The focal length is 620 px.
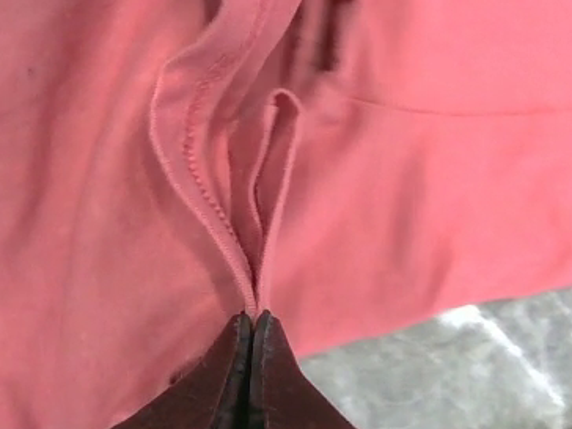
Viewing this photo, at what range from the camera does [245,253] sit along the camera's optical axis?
186mm

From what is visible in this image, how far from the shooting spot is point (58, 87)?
0.595 feet

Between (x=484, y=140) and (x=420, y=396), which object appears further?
(x=420, y=396)

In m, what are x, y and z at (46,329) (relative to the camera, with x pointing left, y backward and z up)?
(0.074, -0.188, -0.036)

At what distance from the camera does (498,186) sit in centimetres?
23.3

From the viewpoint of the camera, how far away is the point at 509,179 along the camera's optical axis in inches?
9.22

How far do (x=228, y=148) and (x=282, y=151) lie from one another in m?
0.017

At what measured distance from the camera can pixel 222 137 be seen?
19.2 cm

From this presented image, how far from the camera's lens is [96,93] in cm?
18.3

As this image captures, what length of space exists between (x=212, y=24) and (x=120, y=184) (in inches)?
2.11

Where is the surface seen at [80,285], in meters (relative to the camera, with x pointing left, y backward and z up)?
(0.062, -0.186, -0.021)

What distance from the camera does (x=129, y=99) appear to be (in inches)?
7.12

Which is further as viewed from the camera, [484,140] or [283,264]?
[484,140]

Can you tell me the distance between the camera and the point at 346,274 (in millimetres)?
223

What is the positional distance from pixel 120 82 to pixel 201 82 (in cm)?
2.4

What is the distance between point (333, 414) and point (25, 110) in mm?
139

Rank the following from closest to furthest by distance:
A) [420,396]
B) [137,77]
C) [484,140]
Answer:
[137,77], [484,140], [420,396]

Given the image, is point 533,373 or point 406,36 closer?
point 406,36

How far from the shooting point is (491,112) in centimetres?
22.9

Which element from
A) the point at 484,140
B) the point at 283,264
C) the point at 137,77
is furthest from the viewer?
the point at 484,140

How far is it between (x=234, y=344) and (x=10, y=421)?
115 millimetres

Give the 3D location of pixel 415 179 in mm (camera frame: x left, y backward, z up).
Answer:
(-46, -222, 12)

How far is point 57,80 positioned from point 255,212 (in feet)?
0.227
